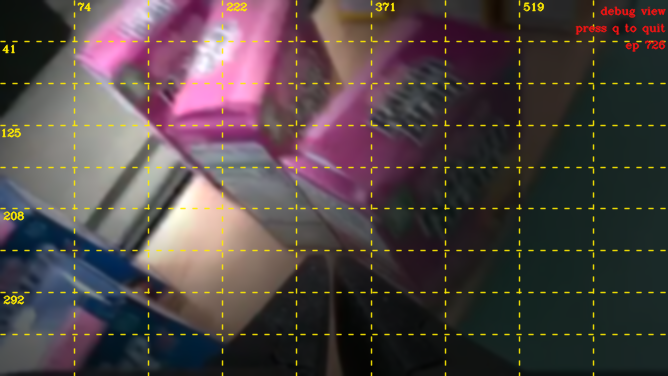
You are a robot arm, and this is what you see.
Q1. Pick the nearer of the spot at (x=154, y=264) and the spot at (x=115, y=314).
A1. spot at (x=115, y=314)

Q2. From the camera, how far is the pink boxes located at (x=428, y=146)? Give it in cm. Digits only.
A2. 13.8

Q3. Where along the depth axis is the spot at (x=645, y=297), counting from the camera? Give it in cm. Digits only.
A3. 24.9

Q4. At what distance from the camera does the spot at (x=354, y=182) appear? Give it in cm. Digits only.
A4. 13.3

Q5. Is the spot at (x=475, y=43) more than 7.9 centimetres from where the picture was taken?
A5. yes

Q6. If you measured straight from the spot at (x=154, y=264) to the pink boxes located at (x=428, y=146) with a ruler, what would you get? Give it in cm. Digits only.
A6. 22.1

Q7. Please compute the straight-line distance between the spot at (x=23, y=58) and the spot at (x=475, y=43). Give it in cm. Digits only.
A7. 253.4

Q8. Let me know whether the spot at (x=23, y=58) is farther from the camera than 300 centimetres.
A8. no

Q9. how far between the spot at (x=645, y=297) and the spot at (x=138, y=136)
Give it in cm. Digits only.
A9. 175.6

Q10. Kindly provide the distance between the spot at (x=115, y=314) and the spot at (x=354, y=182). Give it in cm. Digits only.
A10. 8.5

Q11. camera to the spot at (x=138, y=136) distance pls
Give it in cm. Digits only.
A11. 172.9

